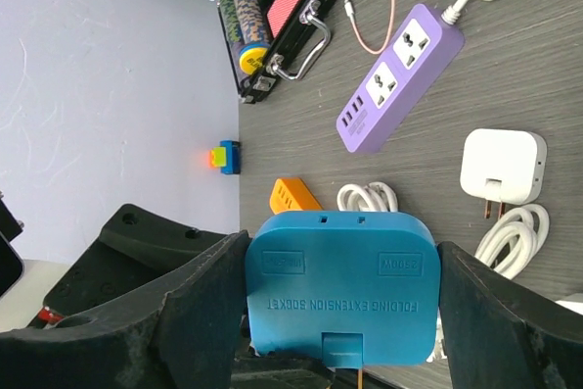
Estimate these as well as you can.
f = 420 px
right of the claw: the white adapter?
yes
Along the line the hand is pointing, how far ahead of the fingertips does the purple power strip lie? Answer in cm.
26.0
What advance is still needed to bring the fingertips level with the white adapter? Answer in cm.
15.0
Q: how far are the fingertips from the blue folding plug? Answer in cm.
1.6
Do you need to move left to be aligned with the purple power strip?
no
